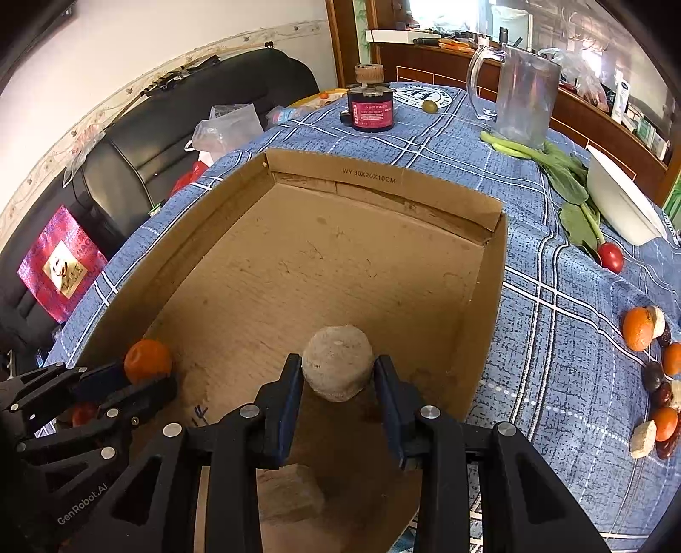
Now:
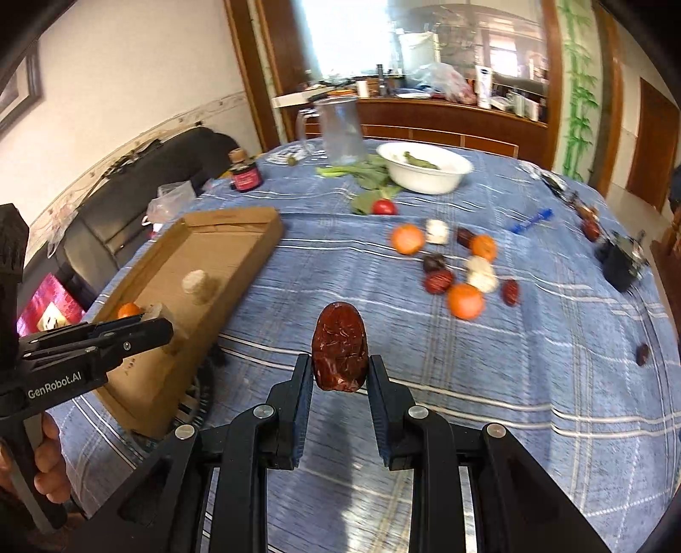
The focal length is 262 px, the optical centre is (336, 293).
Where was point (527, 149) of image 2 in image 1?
[644, 183]
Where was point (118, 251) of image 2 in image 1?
[151, 180]
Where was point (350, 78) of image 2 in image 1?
[459, 32]
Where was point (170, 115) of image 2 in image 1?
[232, 33]
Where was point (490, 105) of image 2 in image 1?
[621, 122]
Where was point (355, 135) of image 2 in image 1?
[549, 112]
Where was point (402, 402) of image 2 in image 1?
on the gripper
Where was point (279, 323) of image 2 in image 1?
hidden
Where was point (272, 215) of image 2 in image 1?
[488, 213]
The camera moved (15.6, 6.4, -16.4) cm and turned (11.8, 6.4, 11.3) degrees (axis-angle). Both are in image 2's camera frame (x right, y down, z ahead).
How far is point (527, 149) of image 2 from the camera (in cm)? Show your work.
Same point in image 1: (644, 183)
Lens distortion: too large to triangulate
Depth by eye ≈ 61.5 cm
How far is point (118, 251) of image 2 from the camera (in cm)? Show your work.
Same point in image 1: (151, 180)
Lens distortion: too large to triangulate
Depth by eye ≈ 83.3 cm
